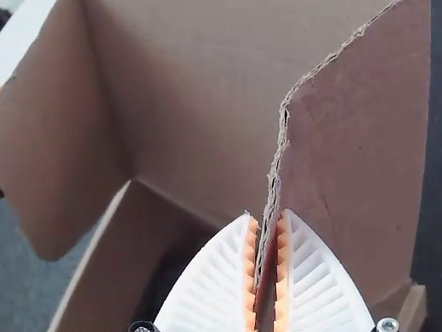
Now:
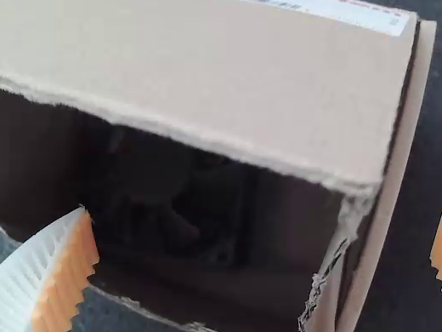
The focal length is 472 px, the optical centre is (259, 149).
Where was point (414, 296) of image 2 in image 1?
out of view
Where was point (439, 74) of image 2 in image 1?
out of view
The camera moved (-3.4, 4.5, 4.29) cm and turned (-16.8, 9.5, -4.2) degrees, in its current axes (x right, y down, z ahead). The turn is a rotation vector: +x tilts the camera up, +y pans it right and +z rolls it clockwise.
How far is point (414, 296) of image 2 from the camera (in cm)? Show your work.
Match in image 1: out of view, so can't triangulate
Depth by eye ≈ 21.5 cm
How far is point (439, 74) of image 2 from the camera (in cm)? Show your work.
Match in image 1: out of view, so can't triangulate
Depth by eye ≈ 24.2 cm
